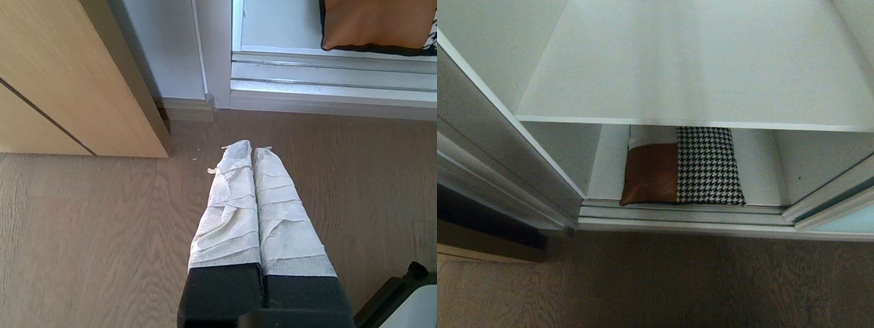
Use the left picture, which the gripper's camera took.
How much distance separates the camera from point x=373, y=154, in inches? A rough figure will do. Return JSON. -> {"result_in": 28}
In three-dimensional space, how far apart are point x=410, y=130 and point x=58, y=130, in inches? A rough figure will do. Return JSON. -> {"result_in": 28}
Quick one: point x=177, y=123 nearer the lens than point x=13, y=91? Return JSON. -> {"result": false}
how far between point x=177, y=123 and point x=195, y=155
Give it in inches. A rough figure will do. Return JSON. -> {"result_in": 3}
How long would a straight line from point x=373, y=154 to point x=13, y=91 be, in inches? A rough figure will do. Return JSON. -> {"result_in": 27}
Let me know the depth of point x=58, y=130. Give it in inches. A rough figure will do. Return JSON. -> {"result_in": 22}
